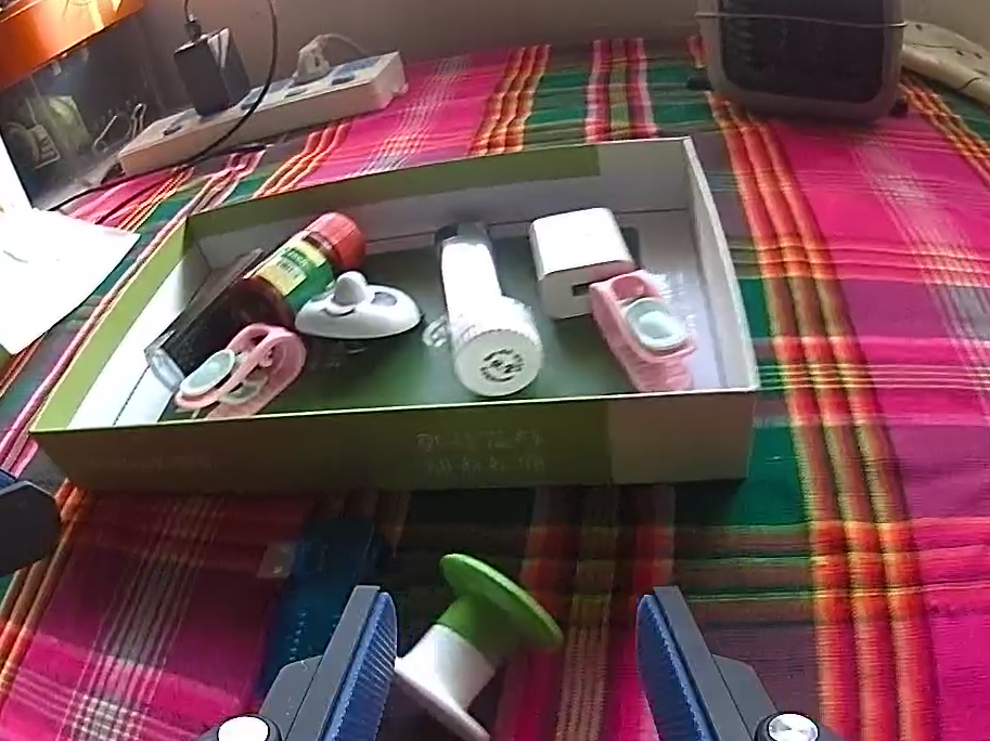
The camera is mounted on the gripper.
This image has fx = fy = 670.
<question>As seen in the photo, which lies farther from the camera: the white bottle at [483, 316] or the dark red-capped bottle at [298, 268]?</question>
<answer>The dark red-capped bottle</answer>
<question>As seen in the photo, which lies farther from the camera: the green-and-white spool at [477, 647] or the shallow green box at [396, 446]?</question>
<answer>The shallow green box</answer>
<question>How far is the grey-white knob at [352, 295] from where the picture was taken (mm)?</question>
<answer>228 mm</answer>
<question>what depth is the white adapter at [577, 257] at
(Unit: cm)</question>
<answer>22.3 cm</answer>
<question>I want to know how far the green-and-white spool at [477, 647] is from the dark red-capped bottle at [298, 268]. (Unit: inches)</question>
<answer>6.7 in</answer>
